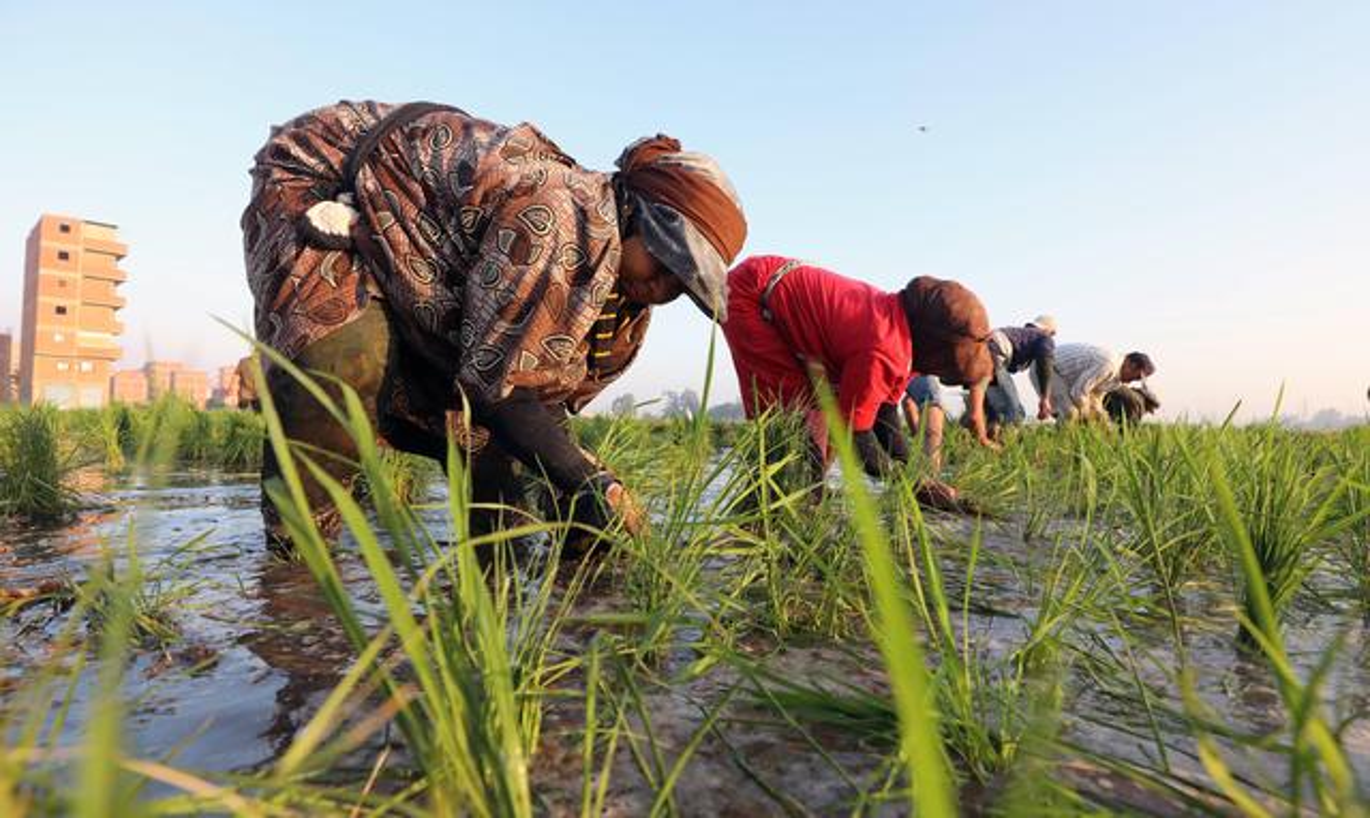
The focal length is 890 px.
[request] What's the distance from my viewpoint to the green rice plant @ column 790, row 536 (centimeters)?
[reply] 164.0 centimeters
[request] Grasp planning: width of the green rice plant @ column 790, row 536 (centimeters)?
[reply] 20.8 centimeters
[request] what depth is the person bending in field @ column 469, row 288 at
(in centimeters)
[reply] 171.7 centimeters
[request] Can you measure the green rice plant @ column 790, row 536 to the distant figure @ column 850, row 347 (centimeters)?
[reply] 103.2 centimeters
